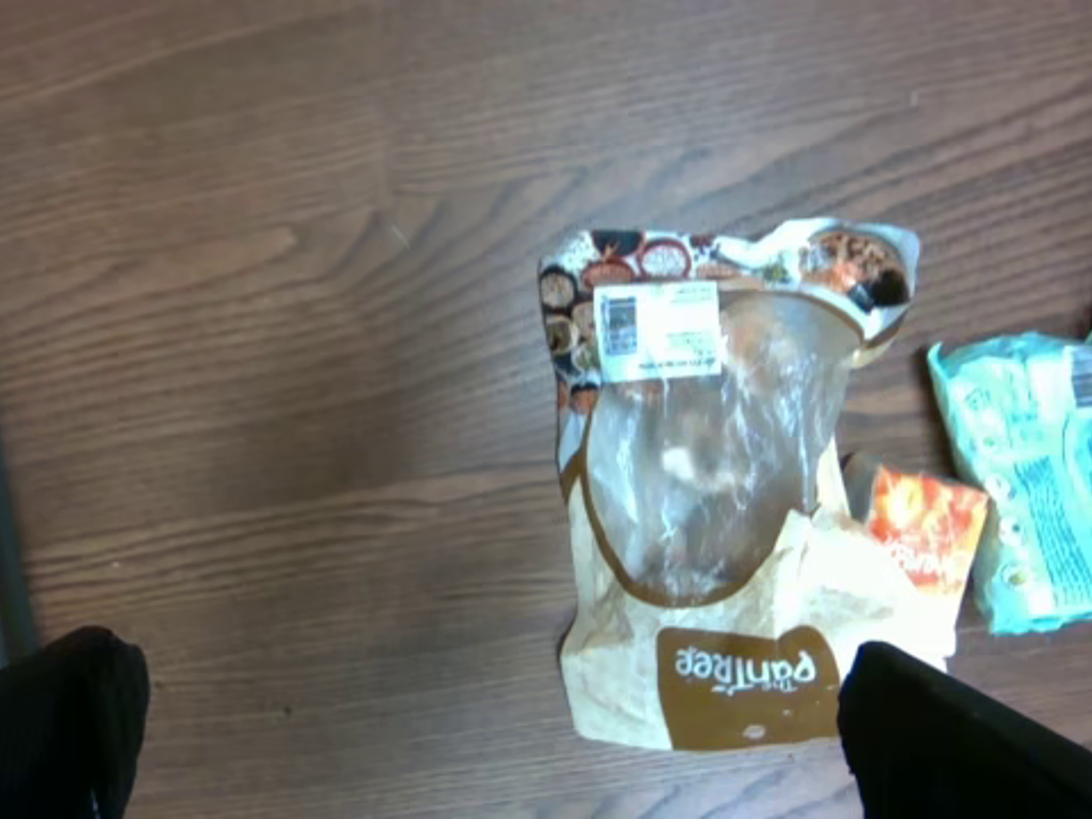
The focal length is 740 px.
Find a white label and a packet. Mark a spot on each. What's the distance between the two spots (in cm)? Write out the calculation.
White label: at (656, 319), depth ≈ 29.4 cm
Packet: at (1077, 560), depth ≈ 29.4 cm
Gap across the image ≈ 19.6 cm
Depth gap = 29.4 - 29.4 = 0.0 cm
Distance = √(gap across the image² + depth gap²) = √(19.6² + 0.0²) = 19.6 cm
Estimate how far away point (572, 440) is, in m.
0.32
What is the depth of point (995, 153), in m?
0.32
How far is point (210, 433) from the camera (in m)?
0.34
